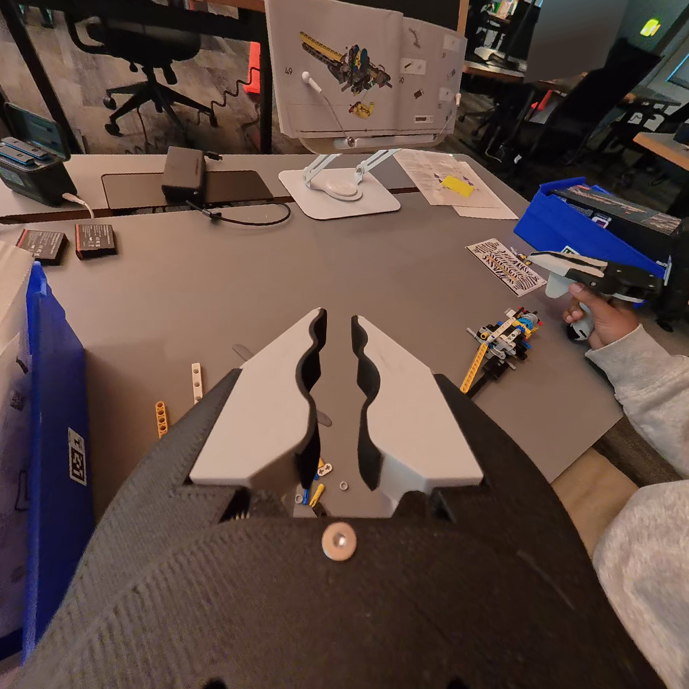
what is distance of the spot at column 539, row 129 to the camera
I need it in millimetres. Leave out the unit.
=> 2157
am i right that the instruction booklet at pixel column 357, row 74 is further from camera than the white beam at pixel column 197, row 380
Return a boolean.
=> True
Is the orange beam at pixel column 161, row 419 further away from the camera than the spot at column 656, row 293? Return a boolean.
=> False
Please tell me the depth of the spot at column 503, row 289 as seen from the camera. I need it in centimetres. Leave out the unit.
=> 54
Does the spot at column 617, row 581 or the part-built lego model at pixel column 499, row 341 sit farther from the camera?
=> part-built lego model at pixel column 499, row 341
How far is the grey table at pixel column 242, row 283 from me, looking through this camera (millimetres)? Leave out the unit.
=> 404
